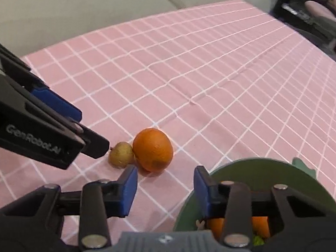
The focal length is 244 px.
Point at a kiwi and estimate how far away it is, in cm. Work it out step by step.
Location: (121, 153)
Opposite edges: (108, 157), (133, 153)
Apparent size = √((133 − 108)² + (157 − 153)²) = 25 px
True size ≈ 2.8 cm
Depth = focal length × true size / apparent size = 244 × 2.8 / 25 = 27.3 cm
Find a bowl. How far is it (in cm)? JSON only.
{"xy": [248, 171], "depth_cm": 21.2}
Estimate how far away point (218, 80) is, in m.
0.425
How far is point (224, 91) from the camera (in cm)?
40.4
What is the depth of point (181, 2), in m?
0.712
